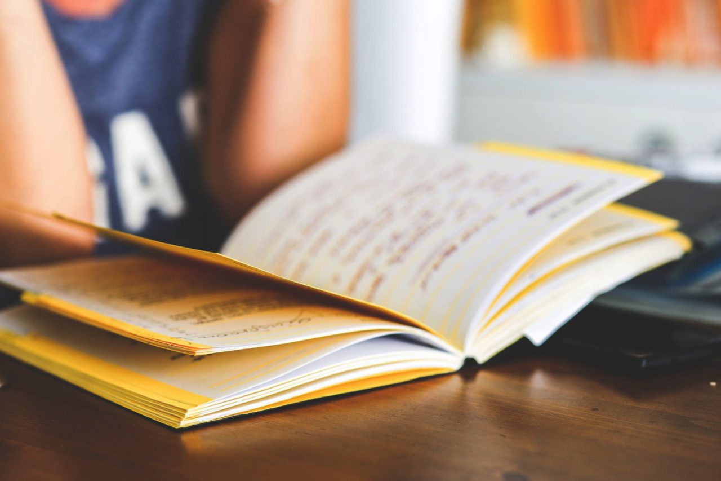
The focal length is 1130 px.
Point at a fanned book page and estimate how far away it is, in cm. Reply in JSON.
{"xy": [427, 223], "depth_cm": 43.4}
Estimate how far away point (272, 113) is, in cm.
56.1
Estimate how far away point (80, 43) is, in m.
0.535
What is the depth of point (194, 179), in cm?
58.9
